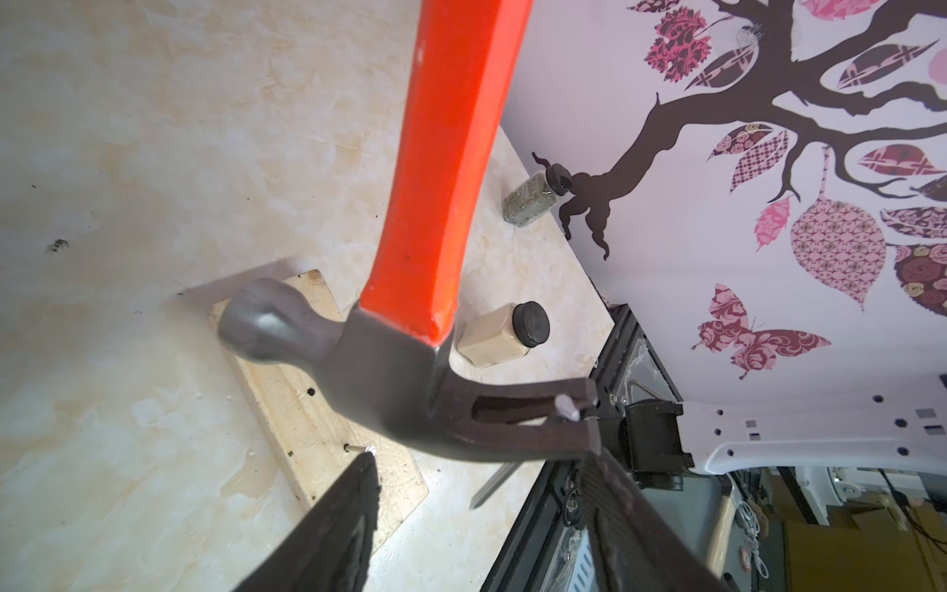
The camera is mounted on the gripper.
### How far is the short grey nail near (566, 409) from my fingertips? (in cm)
3.1 cm

